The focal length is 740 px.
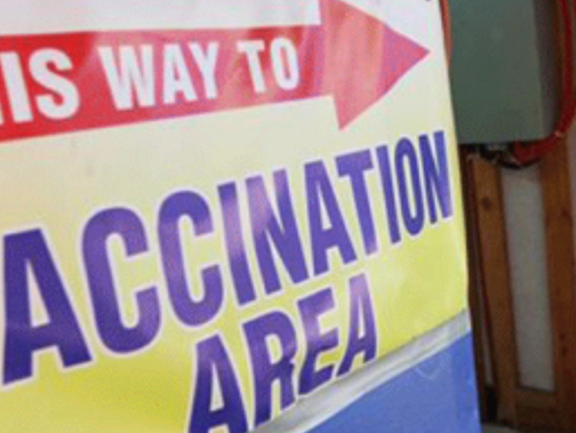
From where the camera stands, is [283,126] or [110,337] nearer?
[110,337]

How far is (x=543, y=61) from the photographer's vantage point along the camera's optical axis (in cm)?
223

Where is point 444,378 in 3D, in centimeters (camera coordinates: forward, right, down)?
(133, 29, 30)

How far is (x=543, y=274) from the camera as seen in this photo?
252cm

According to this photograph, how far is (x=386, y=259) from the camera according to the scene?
3.78 feet

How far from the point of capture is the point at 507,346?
105 inches

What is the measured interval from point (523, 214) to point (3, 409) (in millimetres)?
2081

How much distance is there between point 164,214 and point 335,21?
41 cm

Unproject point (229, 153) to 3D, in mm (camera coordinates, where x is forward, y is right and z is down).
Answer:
(937, -67, -77)

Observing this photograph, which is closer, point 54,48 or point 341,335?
point 54,48

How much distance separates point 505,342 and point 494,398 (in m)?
0.24

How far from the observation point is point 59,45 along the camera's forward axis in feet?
2.62

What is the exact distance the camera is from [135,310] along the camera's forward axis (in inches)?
33.4

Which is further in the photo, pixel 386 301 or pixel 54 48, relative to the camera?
pixel 386 301

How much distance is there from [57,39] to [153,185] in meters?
0.18

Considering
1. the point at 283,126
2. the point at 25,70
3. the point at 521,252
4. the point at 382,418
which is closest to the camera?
the point at 25,70

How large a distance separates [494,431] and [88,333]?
2220mm

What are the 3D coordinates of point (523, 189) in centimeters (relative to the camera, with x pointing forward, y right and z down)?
(249, 82, -9)

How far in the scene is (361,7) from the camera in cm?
113

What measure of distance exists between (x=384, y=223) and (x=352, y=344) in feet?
0.64

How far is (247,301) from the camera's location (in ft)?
3.11

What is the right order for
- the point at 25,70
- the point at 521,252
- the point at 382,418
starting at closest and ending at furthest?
the point at 25,70
the point at 382,418
the point at 521,252

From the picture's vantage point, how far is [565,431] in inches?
100.0
